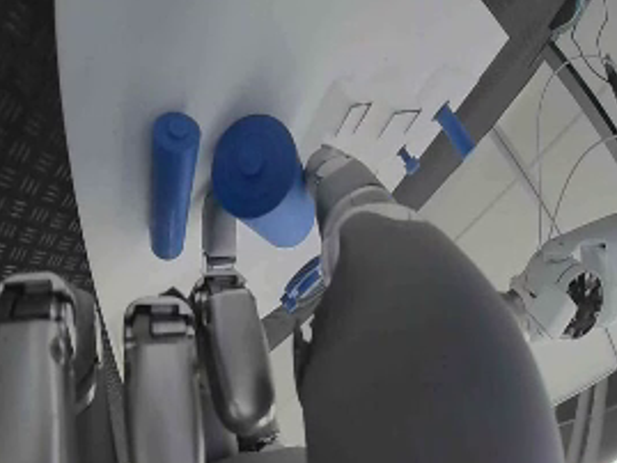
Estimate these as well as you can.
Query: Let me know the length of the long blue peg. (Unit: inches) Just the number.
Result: 1.8
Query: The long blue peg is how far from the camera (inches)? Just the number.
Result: 3.4
